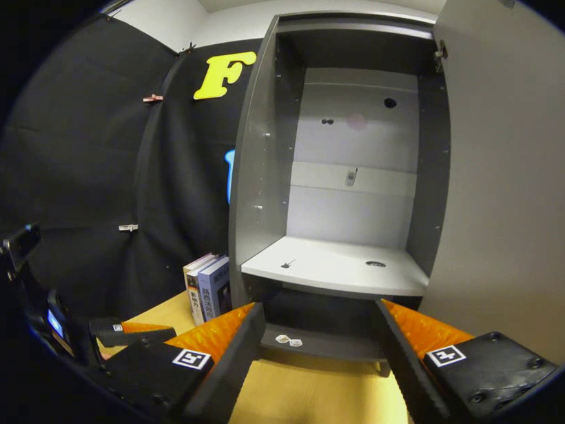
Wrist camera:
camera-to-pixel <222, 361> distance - 3.0 inches.
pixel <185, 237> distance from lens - 35.0 inches.
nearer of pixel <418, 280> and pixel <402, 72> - Pixel <418, 280>.
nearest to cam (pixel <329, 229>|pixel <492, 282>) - Pixel <492, 282>.
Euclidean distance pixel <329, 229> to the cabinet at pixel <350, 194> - 4.9 inches.
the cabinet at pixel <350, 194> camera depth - 22.2 inches.
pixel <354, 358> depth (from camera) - 13.1 inches.
